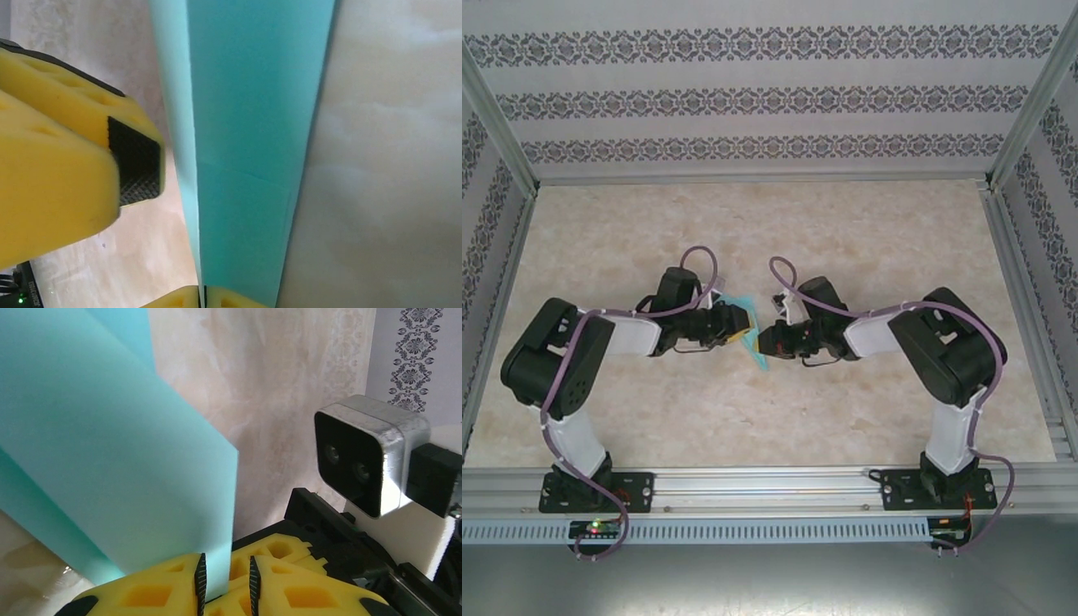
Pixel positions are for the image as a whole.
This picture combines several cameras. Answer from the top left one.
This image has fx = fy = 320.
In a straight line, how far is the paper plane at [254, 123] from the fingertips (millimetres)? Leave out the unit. 54
